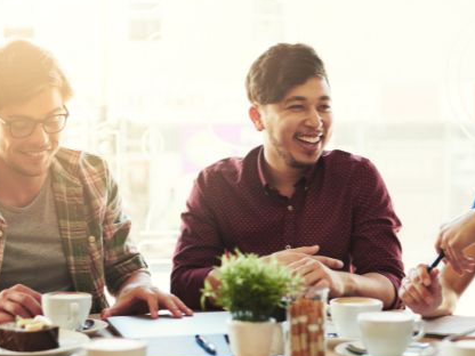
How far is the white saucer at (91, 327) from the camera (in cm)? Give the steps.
Endpoints: (78, 330), (106, 330)
Physical size ≈ 5.8 cm
Apparent size = 106 − 78 = 28 px
Focal length ≈ 860 px
Depth = focal length × physical size / apparent size = 860 × 5.8 / 28 = 178.1 cm
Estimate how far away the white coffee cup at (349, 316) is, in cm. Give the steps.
Endpoints: (328, 309), (382, 309)
Physical size ≈ 10.8 cm
Apparent size = 382 − 328 = 54 px
Depth = focal length × physical size / apparent size = 860 × 10.8 / 54 = 172.0 cm
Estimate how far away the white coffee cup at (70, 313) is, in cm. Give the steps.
Endpoints: (41, 306), (92, 306)
Physical size ≈ 10.2 cm
Apparent size = 92 − 41 = 51 px
Depth = focal length × physical size / apparent size = 860 × 10.2 / 51 = 172.0 cm
